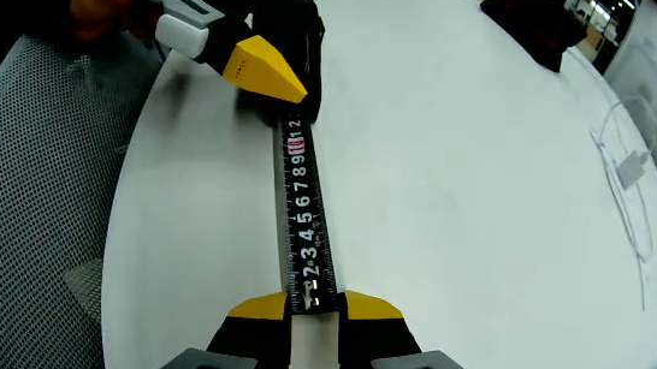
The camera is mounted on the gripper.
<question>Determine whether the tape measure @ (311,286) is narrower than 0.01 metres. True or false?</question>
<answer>False</answer>
